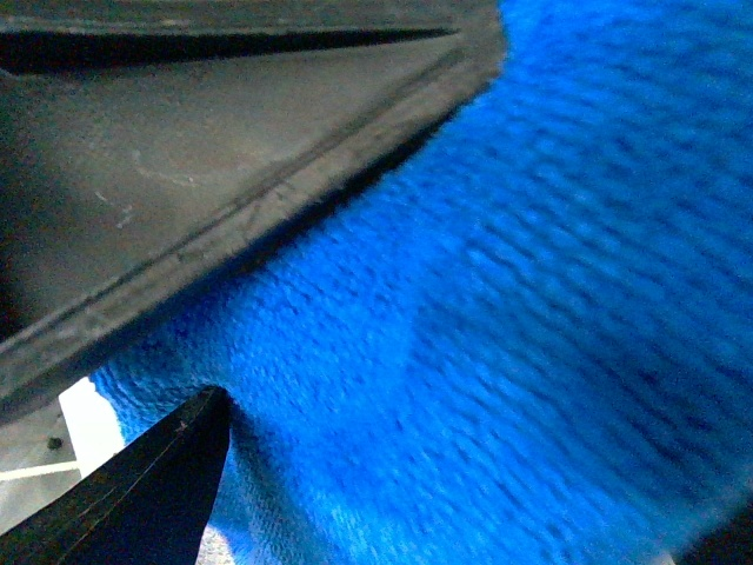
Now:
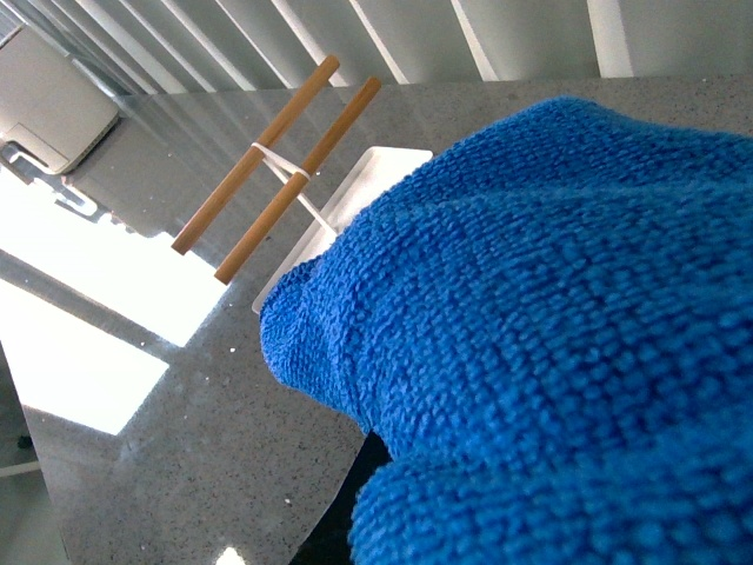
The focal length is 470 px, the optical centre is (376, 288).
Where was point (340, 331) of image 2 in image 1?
moved
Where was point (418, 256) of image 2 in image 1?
moved
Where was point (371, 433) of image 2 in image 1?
on the gripper
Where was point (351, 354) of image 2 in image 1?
moved
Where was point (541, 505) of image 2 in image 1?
on the gripper
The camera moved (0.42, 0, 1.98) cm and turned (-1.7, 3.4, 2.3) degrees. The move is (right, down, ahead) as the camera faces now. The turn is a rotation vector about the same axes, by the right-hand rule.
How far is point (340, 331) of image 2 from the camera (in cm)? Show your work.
In image 1: it moved, so can't triangulate
Estimated depth ≈ 7.6 cm
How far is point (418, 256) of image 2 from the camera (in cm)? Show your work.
In image 1: it moved, so can't triangulate
Estimated depth ≈ 7.2 cm
